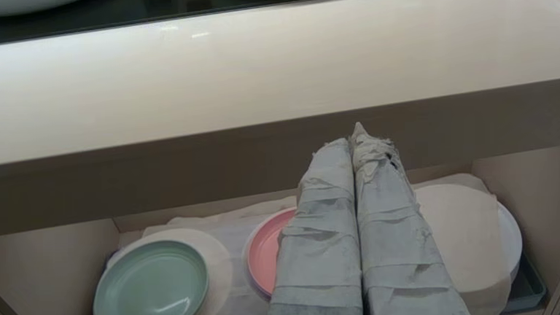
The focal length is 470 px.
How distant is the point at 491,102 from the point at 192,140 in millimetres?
292

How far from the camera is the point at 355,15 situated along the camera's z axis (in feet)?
1.932

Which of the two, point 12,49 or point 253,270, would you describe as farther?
point 253,270

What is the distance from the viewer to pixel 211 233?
89.2 cm

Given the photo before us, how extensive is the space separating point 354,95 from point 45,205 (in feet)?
1.071

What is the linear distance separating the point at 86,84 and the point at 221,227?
43.9 cm

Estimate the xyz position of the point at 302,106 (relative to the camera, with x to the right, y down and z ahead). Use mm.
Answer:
(22, -48, 452)

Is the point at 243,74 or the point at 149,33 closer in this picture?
the point at 243,74

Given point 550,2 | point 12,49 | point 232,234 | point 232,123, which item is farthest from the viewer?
point 232,234

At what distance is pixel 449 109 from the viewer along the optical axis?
44.8 centimetres

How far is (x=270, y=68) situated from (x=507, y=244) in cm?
53.3

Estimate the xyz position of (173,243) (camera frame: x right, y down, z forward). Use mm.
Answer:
(-189, 155, 844)

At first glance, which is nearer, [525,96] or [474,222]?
[525,96]

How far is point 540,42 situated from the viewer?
491 millimetres

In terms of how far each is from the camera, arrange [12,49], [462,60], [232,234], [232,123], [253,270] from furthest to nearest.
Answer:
[232,234] > [253,270] > [12,49] > [462,60] > [232,123]

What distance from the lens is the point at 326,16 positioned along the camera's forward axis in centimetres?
59.9

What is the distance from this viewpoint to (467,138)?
477mm

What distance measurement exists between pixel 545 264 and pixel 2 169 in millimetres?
773

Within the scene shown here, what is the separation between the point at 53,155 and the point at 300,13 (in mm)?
344

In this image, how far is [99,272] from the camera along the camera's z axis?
86.7cm

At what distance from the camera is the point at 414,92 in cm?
44.9

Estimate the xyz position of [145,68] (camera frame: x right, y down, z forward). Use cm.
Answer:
(-15.2, -10.0, 55.0)

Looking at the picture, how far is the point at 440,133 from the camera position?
46.9 centimetres
